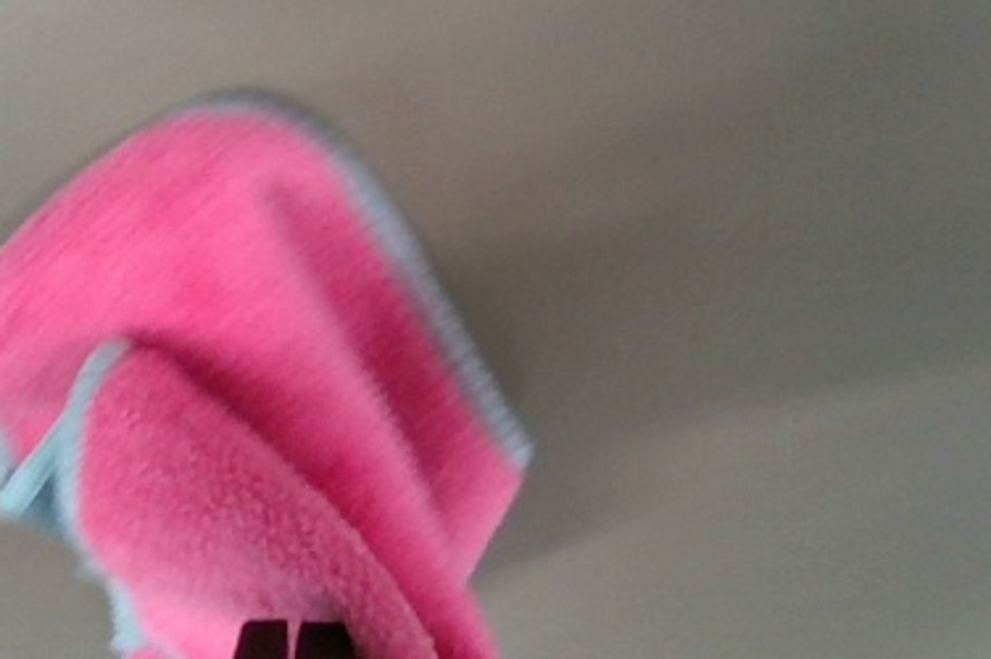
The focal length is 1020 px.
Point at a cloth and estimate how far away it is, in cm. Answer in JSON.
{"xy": [214, 375], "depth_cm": 17.9}
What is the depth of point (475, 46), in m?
0.183
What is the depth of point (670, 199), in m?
0.200
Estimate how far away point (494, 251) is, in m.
0.203
